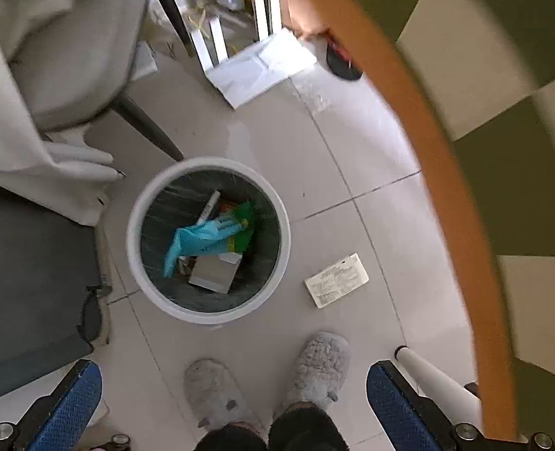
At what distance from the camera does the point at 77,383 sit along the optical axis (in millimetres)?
74

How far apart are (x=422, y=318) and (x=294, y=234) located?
15.06 inches

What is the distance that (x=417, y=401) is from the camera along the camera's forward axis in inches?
3.09

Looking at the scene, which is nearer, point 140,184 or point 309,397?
point 309,397

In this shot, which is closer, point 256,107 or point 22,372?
point 22,372

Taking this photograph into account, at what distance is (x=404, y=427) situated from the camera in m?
0.077

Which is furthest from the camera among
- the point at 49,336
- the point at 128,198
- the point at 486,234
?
the point at 128,198

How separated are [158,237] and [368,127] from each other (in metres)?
0.556

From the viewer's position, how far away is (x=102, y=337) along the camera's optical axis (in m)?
0.658

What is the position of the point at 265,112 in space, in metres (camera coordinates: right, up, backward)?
(-0.022, 0.277, -0.748)

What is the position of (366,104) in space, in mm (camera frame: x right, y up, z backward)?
(231, 310, -752)

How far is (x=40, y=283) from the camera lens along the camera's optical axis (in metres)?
0.475

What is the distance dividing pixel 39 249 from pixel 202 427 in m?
0.581

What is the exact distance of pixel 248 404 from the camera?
0.679 m

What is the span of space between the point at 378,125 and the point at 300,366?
603 mm

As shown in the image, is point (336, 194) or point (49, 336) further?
point (336, 194)

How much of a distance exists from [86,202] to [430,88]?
0.680 metres

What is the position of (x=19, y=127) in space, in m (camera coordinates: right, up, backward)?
(-0.322, 0.143, -0.297)

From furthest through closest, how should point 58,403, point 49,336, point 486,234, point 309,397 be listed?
point 309,397
point 49,336
point 486,234
point 58,403

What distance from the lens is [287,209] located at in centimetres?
72.6

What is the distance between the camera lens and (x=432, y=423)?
0.068 meters

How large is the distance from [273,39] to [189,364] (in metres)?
0.849

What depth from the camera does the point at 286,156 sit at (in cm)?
73.8
